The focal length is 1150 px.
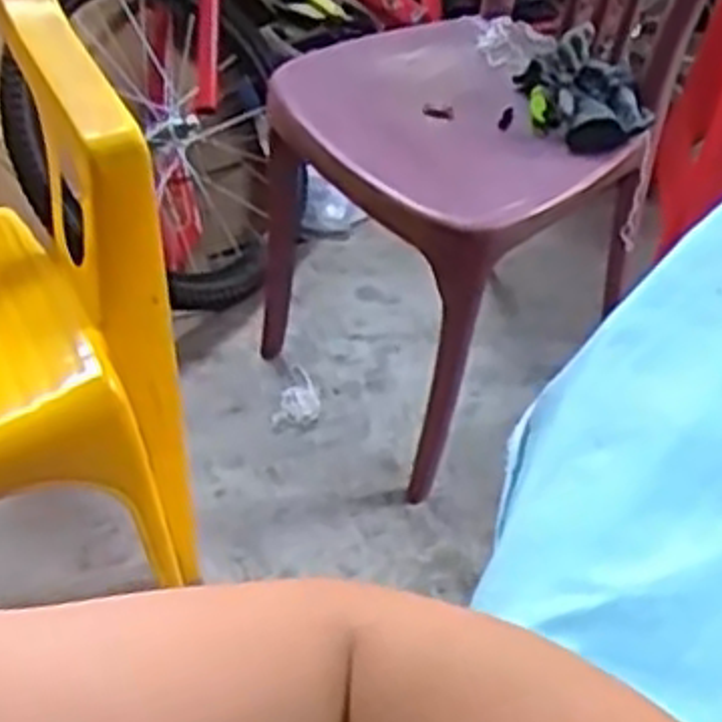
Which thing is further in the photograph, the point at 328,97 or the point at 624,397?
the point at 328,97

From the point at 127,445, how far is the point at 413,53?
0.709 metres

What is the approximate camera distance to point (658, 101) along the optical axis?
1.364 meters

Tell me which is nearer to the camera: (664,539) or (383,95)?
(664,539)

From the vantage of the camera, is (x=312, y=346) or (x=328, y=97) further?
(x=312, y=346)

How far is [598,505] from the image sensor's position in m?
0.446

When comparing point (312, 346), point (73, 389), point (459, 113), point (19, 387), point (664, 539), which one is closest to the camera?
point (664, 539)

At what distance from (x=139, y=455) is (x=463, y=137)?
1.850ft

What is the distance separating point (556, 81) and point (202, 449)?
0.691 metres

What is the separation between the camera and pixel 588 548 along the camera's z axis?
0.433 meters

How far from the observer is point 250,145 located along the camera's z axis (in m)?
1.963

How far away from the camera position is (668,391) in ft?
1.594

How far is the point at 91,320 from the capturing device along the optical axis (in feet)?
3.916

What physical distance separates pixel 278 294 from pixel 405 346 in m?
0.221

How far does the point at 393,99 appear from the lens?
1473mm

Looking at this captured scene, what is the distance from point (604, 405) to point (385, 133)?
101.5 cm

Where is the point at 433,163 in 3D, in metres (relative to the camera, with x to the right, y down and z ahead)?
(0.088, -0.235, 1.393)

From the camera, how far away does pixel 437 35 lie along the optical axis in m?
1.600

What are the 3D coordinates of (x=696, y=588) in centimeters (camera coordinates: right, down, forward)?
(12.4, 8.4, 41.5)

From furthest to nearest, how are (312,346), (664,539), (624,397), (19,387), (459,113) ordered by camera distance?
(312,346), (459,113), (19,387), (624,397), (664,539)

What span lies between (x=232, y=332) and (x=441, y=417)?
446 millimetres

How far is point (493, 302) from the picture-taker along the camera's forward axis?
6.231ft

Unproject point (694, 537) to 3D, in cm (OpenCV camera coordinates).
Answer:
(12.8, 6.8, 43.1)
